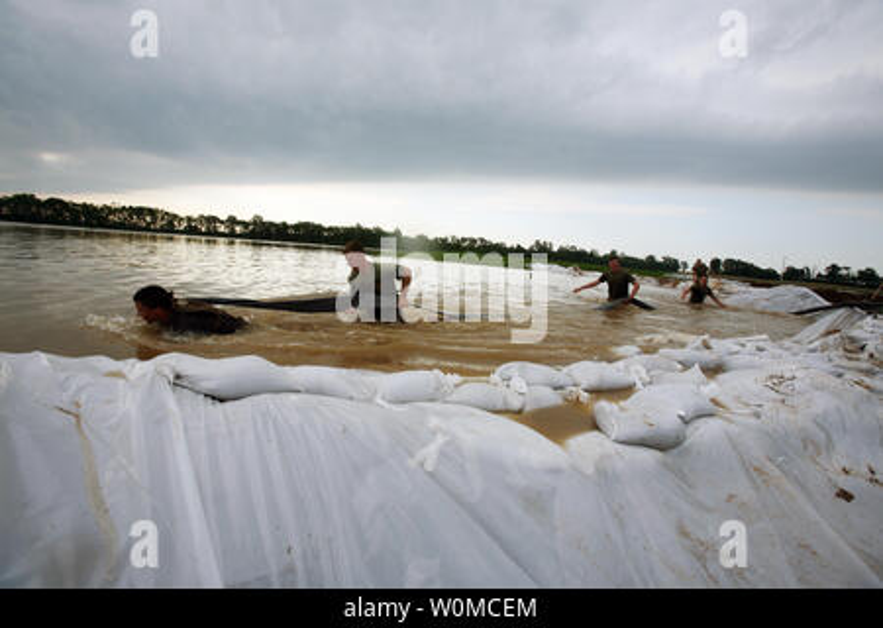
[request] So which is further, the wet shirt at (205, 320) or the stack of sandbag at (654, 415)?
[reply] the wet shirt
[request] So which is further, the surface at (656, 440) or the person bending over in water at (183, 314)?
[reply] the person bending over in water at (183, 314)
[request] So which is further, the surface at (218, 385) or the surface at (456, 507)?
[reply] the surface at (218, 385)
